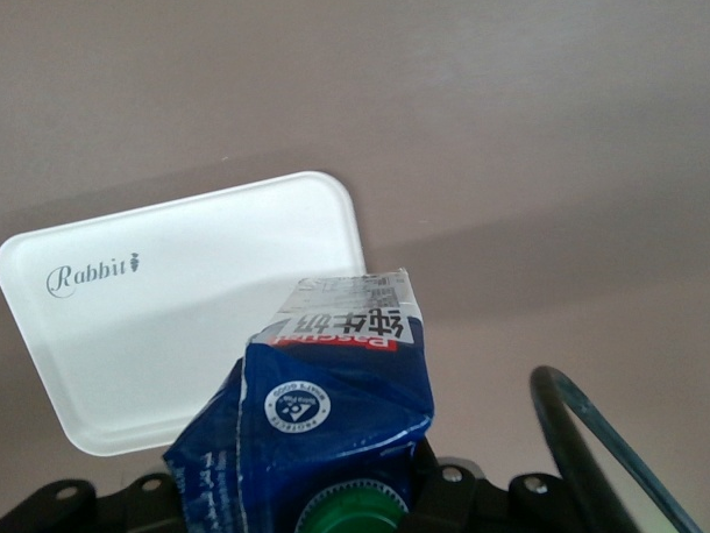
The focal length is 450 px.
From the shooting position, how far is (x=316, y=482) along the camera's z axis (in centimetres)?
10.1

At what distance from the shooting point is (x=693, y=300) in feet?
1.362

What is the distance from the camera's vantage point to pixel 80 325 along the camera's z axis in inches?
15.35

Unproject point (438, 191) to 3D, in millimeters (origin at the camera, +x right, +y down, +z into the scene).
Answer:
(70, -63, 381)

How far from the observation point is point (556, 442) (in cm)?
10.7

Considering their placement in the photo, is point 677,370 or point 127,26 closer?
point 127,26

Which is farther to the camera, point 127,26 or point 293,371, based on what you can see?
point 127,26

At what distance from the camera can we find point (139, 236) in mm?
375

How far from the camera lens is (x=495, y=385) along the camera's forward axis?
432 mm

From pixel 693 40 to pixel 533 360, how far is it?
11.58 inches

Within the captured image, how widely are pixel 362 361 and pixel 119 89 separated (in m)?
0.333

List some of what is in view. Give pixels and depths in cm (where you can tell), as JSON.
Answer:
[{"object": "milk", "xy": [326, 392], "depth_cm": 11.9}, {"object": "green cap", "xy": [349, 528]}]

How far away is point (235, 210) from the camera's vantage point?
372 mm

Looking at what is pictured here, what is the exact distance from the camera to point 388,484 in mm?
105

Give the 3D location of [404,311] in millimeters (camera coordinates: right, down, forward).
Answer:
(20, 18, 185)

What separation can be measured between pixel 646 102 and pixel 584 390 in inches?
10.41

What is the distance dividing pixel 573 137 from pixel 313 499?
36.8 centimetres

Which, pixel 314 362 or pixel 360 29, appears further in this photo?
pixel 360 29
